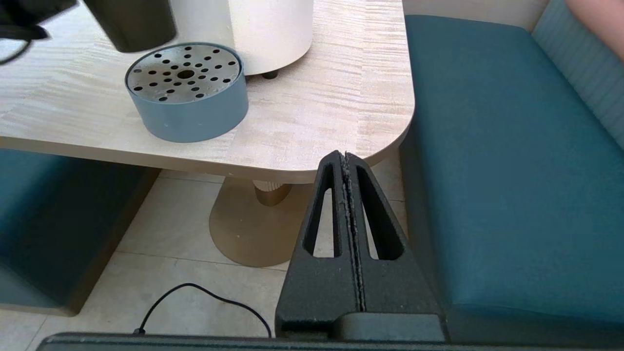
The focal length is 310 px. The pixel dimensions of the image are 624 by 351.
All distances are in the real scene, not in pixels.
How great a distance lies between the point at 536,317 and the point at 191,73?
2.155 ft

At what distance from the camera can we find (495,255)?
1.916 ft

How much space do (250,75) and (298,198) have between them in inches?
31.35

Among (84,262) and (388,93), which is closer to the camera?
(388,93)

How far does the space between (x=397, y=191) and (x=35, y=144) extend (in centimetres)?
109.5

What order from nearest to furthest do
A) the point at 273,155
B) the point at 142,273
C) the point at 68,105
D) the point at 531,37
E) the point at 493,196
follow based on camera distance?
the point at 273,155, the point at 68,105, the point at 493,196, the point at 142,273, the point at 531,37

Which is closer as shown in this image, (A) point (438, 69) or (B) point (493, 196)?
(B) point (493, 196)

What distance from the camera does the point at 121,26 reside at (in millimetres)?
278

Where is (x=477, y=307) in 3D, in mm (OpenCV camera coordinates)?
(285, 228, 539)

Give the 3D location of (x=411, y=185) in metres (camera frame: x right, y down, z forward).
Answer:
(0.275, 0.029, 0.876)

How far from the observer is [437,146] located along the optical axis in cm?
78.4

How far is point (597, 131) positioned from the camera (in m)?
0.848

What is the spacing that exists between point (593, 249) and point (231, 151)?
0.700 meters

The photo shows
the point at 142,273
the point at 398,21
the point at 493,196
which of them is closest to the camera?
the point at 398,21

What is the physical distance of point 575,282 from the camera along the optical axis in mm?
552

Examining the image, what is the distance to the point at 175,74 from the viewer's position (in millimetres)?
334

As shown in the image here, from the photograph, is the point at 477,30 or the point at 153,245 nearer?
the point at 153,245

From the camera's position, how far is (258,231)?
42.85 inches

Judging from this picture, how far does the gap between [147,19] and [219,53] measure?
0.088 m

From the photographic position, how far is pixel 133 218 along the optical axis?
109.8 centimetres

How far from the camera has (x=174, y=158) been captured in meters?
0.317

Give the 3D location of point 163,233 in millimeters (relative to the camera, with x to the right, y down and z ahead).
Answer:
(-514, 197, 1073)

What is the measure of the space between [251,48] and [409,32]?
99.6cm
